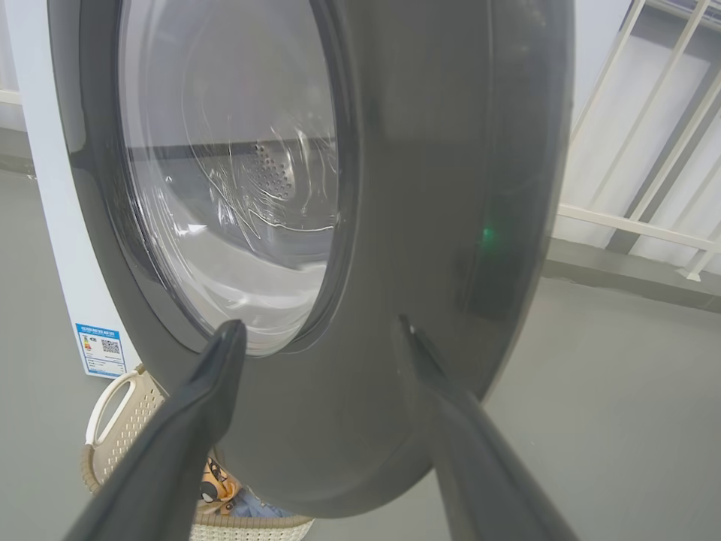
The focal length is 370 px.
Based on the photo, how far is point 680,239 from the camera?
53.79 inches

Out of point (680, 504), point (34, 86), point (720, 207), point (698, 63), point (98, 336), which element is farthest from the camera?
point (720, 207)

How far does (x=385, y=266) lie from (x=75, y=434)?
0.621m

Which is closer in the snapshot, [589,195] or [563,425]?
[563,425]

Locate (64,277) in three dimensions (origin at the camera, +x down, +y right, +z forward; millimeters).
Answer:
(11, -406, 474)

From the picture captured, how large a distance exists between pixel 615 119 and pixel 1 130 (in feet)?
6.752

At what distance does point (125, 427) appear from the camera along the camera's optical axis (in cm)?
44.8

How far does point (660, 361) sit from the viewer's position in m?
1.071

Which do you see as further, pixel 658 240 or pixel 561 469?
pixel 658 240

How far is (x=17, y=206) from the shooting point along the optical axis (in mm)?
955

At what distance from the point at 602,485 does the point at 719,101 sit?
1164 millimetres

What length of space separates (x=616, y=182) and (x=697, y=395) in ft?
2.304

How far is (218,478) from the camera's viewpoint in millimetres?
435

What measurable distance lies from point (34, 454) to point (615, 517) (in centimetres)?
89.3

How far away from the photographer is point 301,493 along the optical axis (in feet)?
0.710

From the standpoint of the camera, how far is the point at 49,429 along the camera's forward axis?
0.506 metres

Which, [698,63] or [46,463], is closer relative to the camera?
[46,463]

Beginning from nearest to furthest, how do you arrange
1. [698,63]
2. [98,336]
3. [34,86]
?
1. [34,86]
2. [98,336]
3. [698,63]

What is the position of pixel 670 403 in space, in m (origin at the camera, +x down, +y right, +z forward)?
(0.314, 0.731, 0.922)

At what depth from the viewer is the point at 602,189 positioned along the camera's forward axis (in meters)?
1.334

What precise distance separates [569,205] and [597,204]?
0.096m

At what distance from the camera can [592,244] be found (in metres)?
1.539

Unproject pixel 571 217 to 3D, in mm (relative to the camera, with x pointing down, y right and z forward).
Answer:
(-193, 766, 1415)
